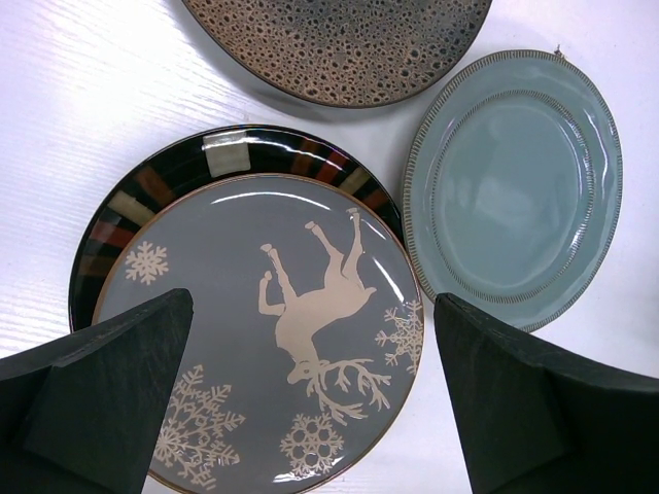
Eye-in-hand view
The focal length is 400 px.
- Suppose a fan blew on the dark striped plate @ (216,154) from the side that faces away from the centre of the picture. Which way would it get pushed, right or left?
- Right.
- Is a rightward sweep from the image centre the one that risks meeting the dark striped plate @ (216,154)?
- No.
